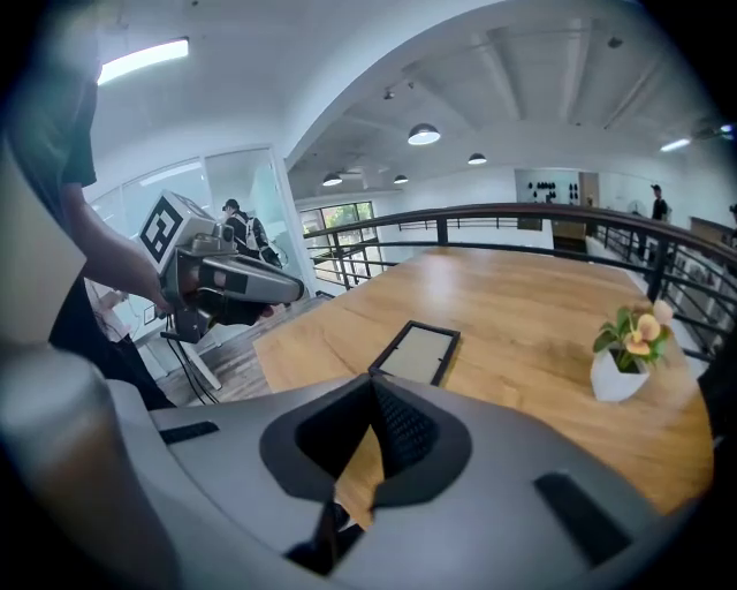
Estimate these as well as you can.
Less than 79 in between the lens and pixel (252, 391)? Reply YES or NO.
YES
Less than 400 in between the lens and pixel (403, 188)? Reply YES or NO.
YES
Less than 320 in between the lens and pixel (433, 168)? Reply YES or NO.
YES
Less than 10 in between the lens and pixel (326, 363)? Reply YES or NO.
NO
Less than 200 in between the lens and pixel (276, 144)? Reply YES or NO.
YES
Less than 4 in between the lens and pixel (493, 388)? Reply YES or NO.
NO
